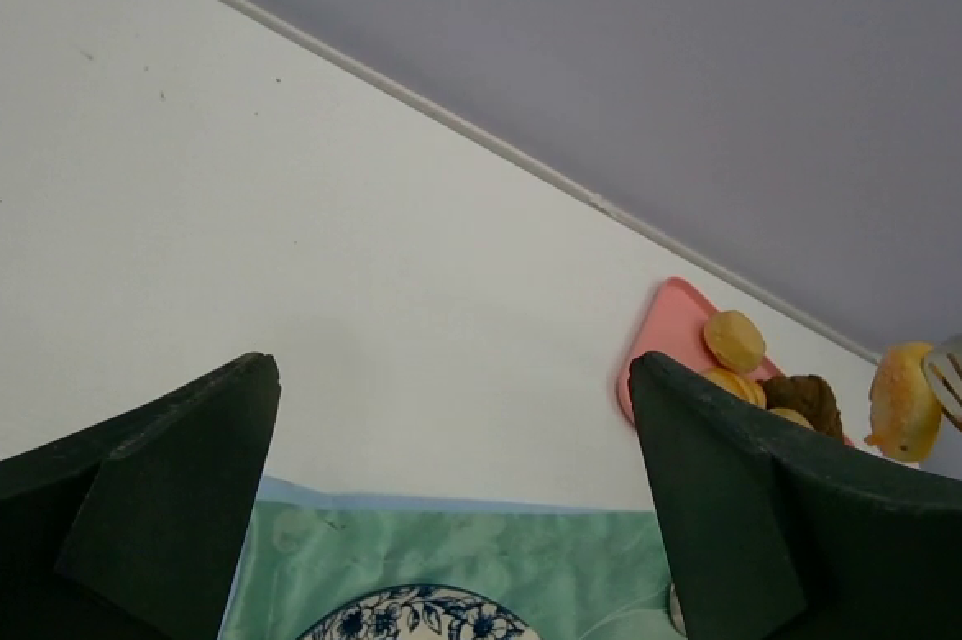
In the left-right direction, the plate near column 411, row 632 is displaced from the claw by 3.0 cm left.
